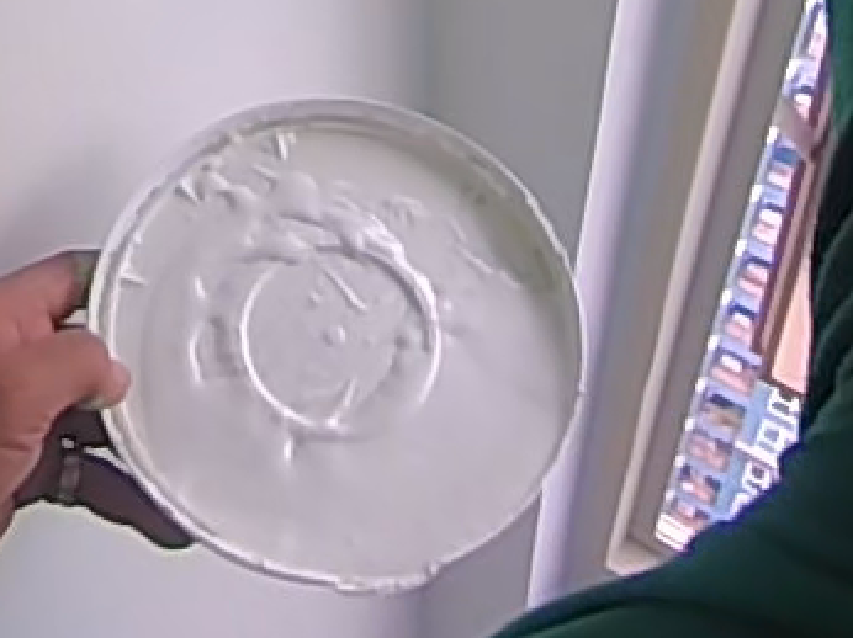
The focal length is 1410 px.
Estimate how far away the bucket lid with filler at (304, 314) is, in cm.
49.9
